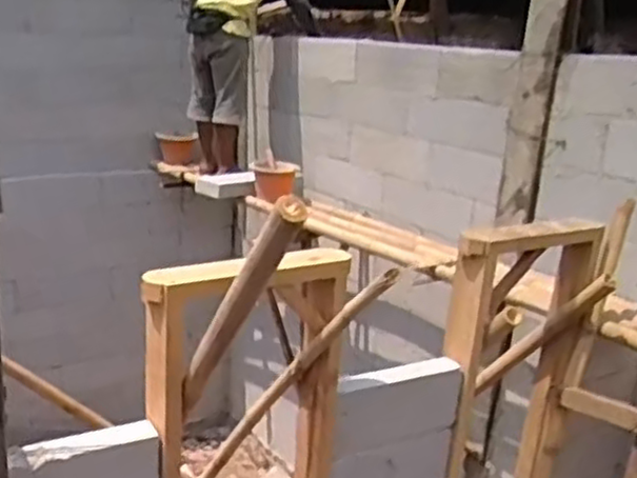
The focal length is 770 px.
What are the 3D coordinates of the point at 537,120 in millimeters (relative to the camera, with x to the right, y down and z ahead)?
(754, -405, 2821)

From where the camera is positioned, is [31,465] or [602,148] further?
[602,148]

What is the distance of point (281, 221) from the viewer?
1283 millimetres

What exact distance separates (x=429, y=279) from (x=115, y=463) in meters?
1.595

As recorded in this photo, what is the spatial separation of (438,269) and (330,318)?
1126 millimetres

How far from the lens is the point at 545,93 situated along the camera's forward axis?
109.08 inches

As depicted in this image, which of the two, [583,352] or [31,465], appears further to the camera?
[583,352]

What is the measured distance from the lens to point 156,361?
5.241ft

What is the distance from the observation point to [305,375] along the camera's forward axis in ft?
6.125

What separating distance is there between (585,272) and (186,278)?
1.259m

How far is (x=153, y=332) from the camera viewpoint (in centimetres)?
160.2

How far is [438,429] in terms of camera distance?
2.109 meters

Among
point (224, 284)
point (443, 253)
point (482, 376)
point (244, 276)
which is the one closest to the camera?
point (244, 276)

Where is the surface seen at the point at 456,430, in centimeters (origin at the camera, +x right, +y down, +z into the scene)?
(38.2, 53.2, 216.2)

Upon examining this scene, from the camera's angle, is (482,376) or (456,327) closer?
(456,327)

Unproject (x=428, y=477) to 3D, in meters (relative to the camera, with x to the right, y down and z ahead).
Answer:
(0.303, 0.662, 2.141)

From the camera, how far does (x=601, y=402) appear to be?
2.162 metres

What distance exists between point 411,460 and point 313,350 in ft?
1.746

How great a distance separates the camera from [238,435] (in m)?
2.332

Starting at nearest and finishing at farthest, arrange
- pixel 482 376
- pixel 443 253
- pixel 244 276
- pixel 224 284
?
pixel 244 276
pixel 224 284
pixel 482 376
pixel 443 253

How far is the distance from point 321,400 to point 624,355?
4.066 ft

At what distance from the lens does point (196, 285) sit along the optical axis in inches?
60.82

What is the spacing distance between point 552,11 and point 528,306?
0.972 meters
